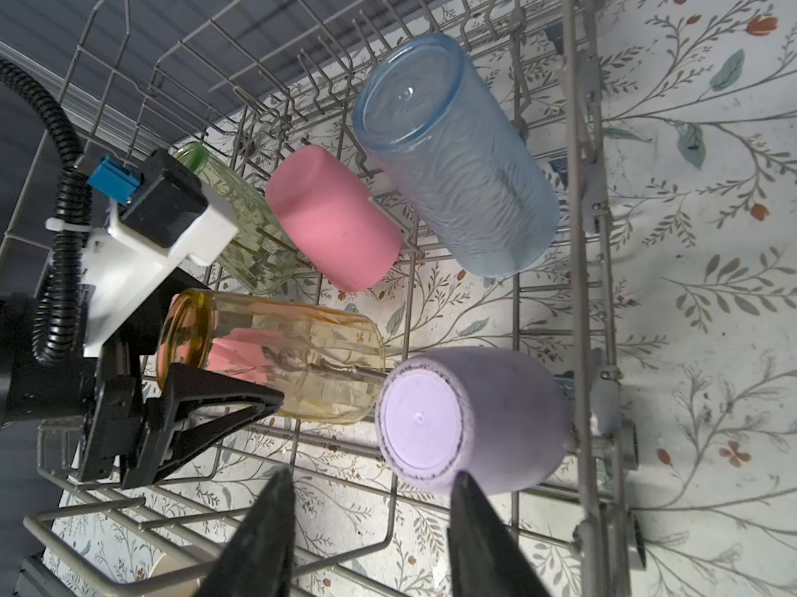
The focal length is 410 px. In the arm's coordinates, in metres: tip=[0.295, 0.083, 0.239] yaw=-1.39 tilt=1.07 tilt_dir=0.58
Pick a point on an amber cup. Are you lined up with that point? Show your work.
Amber cup: at (290, 359)
Spot straight below the gripper: (571, 483)
Error right in the picture ~ -0.129 m
Error up in the picture ~ 0.068 m
Picture right, in the arm's axes = (cos(yaw), sin(yaw)) = (cos(-1.39), sin(-1.39)) = (0.180, -0.984)
Picture up, in the arm's axes = (-sin(yaw), cos(yaw)) = (0.984, 0.180)
Move = error right * picture right + error up * picture up = -0.129 * (0.180, -0.984) + 0.068 * (0.984, 0.180) = (0.044, 0.139) m
Goal = tip + move = (0.295, 0.083) + (0.044, 0.139) = (0.339, 0.222) m
Length of the move = sqrt(0.044**2 + 0.139**2) = 0.146 m
Lined up (within 0.02 m)? 0.146 >= 0.02, so no
